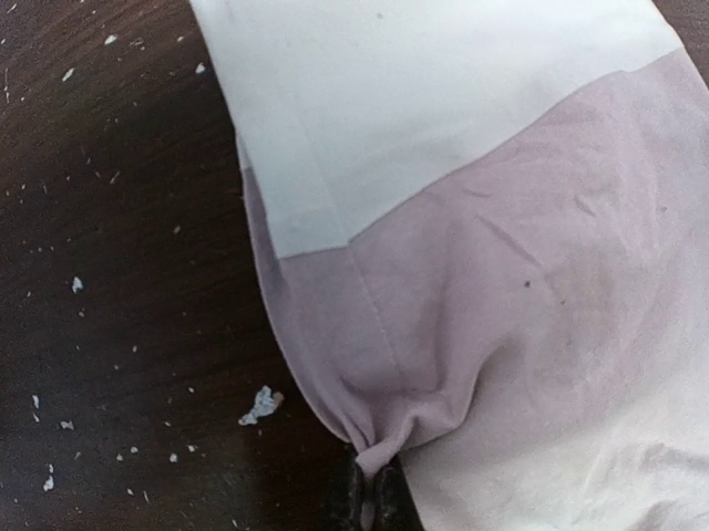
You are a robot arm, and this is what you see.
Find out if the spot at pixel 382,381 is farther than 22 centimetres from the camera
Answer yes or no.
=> No
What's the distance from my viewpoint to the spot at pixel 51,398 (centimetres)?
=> 9.0 centimetres
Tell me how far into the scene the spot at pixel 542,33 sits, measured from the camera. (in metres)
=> 0.087 metres
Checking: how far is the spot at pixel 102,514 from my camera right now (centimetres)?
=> 9.4 centimetres
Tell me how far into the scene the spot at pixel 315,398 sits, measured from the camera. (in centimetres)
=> 9.1 centimetres
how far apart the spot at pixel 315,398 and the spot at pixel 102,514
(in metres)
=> 0.101 metres
